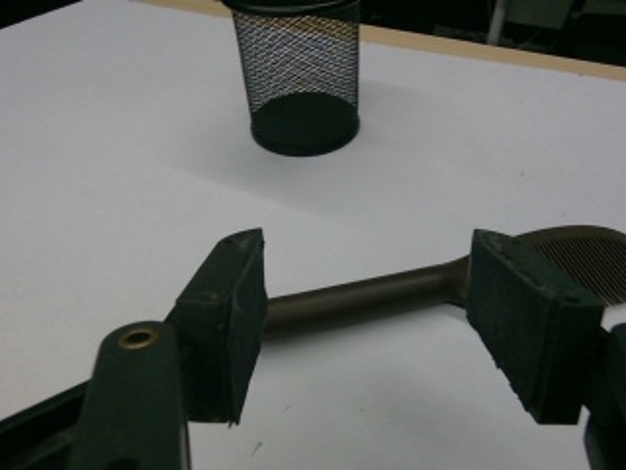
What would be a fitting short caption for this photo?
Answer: Gripper reaching for a dark comb
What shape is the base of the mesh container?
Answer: The base of the mesh container is round.
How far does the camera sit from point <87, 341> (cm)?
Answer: I'd estimate 20.3 centimetres.
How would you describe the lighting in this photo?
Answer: Dim, with soft shadows
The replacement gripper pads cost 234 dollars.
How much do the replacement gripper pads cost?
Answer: The replacement gripper pads cost 234 dollars.
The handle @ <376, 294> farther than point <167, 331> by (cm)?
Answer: That's about 12.2 centimetres.
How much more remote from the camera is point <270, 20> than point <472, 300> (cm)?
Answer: by 13.7 centimetres
